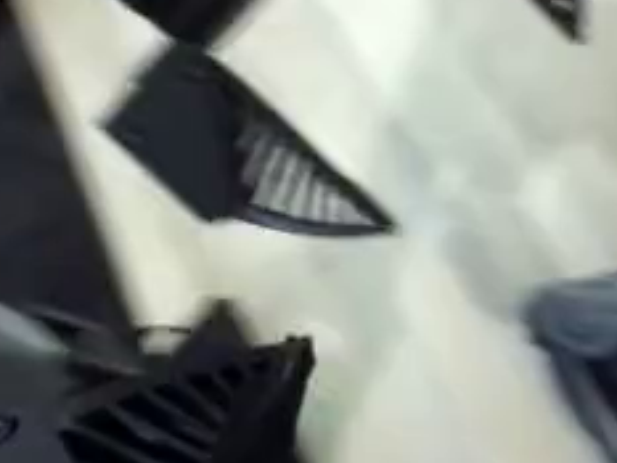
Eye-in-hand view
Input: please estimate depth for the point at (x=112, y=427)
Output: about 181 mm
Input: How do the point at (x=541, y=427) and the point at (x=499, y=38) compare, which is closer to the camera?
Output: the point at (x=541, y=427)
Input: Depth reading at the point at (x=329, y=273)?
Output: about 557 mm
Input: Estimate depth: the point at (x=319, y=302).
Output: about 557 mm
Input: Quick one: depth of the point at (x=342, y=337)?
Output: about 537 mm
